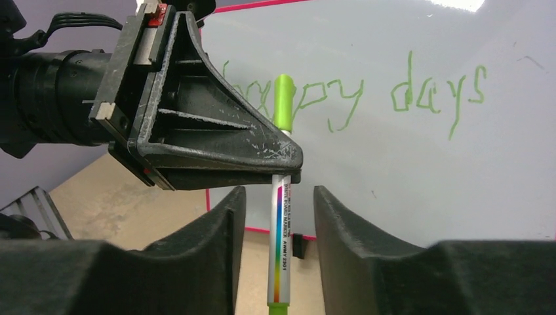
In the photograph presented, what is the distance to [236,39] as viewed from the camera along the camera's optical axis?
14.41 inches

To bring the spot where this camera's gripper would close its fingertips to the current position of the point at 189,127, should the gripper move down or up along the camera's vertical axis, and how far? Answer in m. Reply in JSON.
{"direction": "up", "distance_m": 0.035}

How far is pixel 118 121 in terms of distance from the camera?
0.134 metres

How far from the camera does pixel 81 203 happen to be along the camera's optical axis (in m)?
0.564

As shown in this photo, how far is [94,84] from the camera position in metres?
0.158

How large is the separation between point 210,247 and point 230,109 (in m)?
0.103

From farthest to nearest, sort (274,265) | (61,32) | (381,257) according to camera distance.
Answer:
(61,32)
(274,265)
(381,257)

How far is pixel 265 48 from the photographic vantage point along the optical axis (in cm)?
35.5

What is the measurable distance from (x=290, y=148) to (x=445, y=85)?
0.749ft

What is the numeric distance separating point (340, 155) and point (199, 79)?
0.214 meters

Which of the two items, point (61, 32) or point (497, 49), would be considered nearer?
point (497, 49)

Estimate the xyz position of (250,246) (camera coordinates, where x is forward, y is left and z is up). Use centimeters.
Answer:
(42.1, 4.9, -12.4)

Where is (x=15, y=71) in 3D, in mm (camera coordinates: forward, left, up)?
(159, 151, 51)

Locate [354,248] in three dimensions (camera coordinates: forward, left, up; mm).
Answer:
(73, -18, -22)

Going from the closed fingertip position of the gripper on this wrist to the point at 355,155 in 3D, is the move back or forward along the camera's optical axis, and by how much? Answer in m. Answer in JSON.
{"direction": "forward", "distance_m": 0.190}

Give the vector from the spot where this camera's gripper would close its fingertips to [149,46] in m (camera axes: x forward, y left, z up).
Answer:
(0.009, 0.074, 0.080)

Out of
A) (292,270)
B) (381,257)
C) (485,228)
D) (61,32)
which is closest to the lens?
(381,257)

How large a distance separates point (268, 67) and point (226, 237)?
0.973 ft

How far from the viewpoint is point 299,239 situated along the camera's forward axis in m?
0.371

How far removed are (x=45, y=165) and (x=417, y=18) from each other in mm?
754

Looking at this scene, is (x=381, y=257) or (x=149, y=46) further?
(x=149, y=46)

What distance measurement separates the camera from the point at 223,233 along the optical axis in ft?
0.311

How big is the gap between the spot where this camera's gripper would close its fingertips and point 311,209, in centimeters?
22.9

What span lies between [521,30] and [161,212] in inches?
21.16

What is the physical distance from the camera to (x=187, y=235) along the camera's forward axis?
0.276ft

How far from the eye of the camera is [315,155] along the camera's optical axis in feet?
1.169
